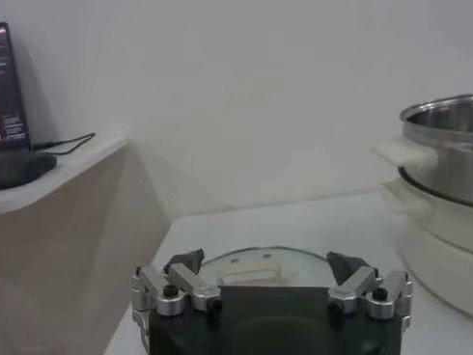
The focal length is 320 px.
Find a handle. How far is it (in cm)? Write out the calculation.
Location: (402, 151)
Endpoints: (379, 144), (437, 166)
Span in the image = √((437 − 379)² + (166 − 144)²) = 62 px
True span ≈ 7.3 cm
Depth = focal length × true span ÷ span in the image = 320 × 7.3 ÷ 62 = 37.7 cm
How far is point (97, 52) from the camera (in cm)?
64.5
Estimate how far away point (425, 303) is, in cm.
39.8
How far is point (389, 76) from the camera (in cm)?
64.3
